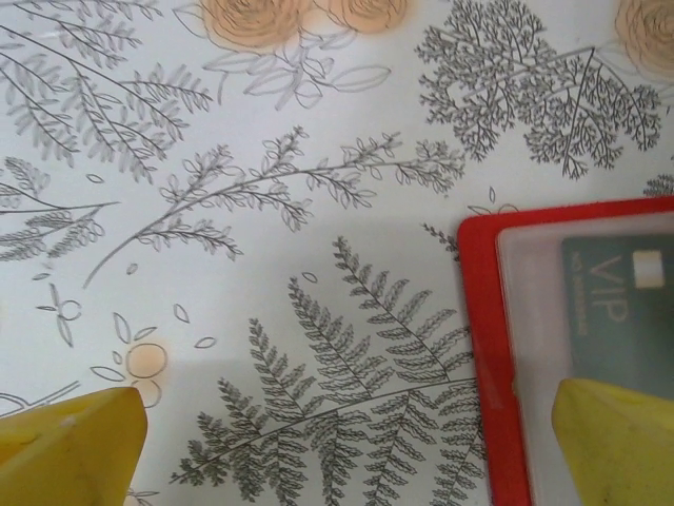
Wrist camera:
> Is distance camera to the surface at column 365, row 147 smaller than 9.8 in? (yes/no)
yes
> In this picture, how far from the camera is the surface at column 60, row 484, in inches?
2.7 in
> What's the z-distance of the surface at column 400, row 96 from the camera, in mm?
140 mm
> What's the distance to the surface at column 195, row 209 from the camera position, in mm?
136 mm
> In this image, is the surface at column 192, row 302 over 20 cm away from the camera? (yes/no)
no
